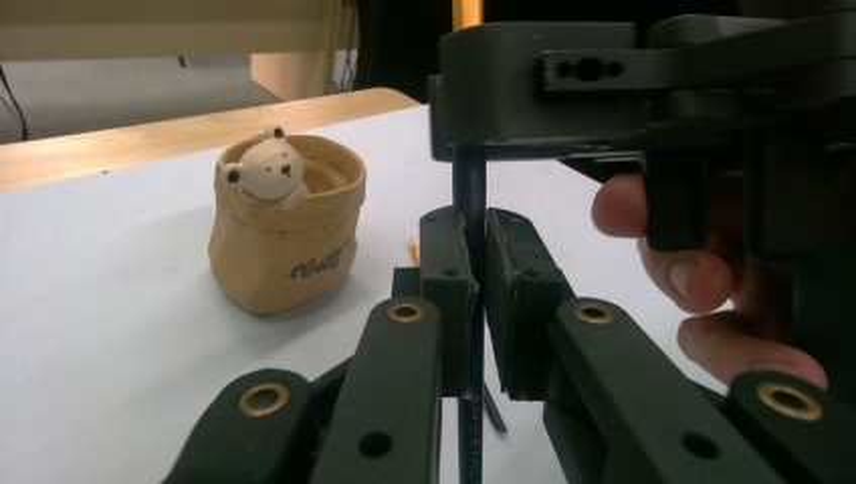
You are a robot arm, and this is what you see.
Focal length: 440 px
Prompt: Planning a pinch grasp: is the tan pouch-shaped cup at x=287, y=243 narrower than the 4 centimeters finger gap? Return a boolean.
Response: false

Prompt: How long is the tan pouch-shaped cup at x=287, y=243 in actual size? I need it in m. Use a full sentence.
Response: The real-world length of the tan pouch-shaped cup at x=287, y=243 comes to approximately 0.103 meters.

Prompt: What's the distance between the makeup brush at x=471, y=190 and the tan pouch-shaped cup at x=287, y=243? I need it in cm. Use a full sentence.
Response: The straight-line distance between the makeup brush at x=471, y=190 and the tan pouch-shaped cup at x=287, y=243 is 14.9 centimeters.

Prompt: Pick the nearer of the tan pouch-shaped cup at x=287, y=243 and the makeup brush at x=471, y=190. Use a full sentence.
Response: Between the tan pouch-shaped cup at x=287, y=243 and the makeup brush at x=471, y=190, the one that comes first in depth is the makeup brush.

